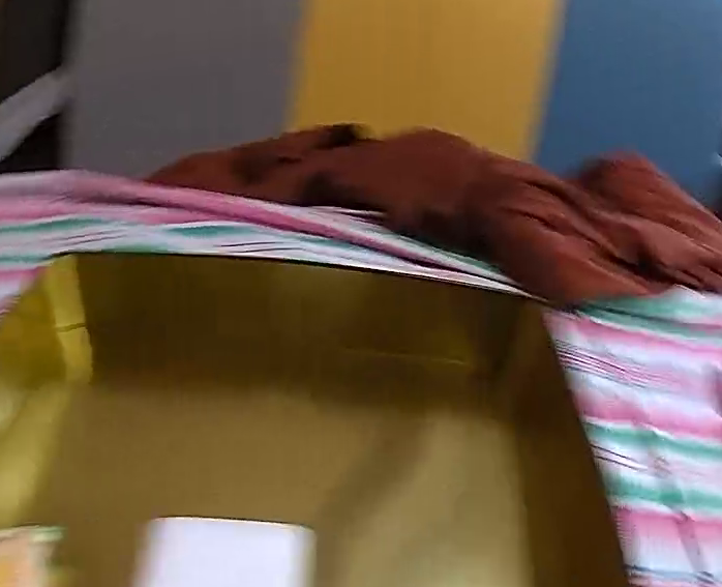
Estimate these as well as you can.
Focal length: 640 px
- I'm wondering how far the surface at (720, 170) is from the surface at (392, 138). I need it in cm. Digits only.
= 79.2
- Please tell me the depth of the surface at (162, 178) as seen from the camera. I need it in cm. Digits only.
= 74.8
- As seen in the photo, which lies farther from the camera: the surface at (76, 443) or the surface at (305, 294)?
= surface at (305, 294)
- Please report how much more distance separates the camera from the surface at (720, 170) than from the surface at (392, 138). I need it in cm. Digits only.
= 48.4
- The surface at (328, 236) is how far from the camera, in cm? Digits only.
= 48.2
